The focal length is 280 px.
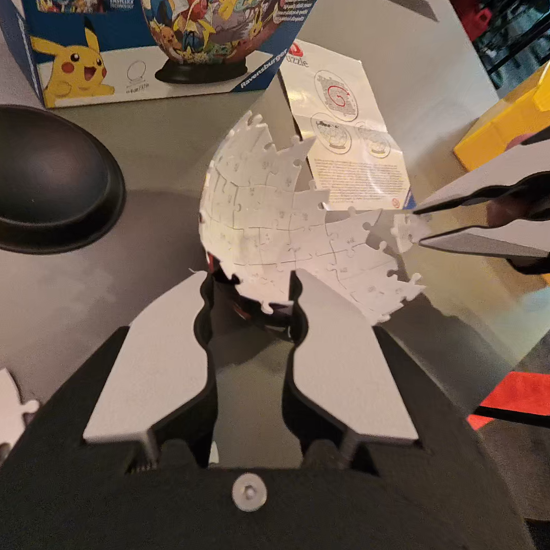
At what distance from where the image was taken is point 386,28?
0.476 metres

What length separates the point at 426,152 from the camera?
0.416 meters

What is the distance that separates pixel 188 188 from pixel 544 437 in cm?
251.0

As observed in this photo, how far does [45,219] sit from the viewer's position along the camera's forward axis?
0.140 metres

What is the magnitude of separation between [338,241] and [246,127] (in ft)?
0.308

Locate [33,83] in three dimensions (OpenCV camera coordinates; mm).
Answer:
(-144, -112, 165)

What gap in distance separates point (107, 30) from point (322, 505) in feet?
0.741

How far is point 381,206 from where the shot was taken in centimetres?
32.4

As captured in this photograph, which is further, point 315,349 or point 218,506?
point 315,349

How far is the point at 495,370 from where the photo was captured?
0.334 metres

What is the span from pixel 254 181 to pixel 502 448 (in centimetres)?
201.7

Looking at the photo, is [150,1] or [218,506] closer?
[218,506]

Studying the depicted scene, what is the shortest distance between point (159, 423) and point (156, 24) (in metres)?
0.213

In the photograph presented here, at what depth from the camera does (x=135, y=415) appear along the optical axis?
0.060 metres

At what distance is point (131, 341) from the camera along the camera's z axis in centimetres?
8.1

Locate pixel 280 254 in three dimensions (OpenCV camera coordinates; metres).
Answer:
(0.002, -0.012, 0.197)

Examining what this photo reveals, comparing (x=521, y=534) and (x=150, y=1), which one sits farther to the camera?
(x=150, y=1)

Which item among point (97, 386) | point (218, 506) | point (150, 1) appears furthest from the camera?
point (150, 1)

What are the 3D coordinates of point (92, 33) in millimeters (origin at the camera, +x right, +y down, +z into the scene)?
(-98, -127, 152)

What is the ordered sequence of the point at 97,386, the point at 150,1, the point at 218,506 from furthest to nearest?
the point at 150,1 > the point at 97,386 > the point at 218,506

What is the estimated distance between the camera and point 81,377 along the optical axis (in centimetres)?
6.8

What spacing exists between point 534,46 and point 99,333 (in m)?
6.442

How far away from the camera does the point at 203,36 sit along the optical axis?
196 mm
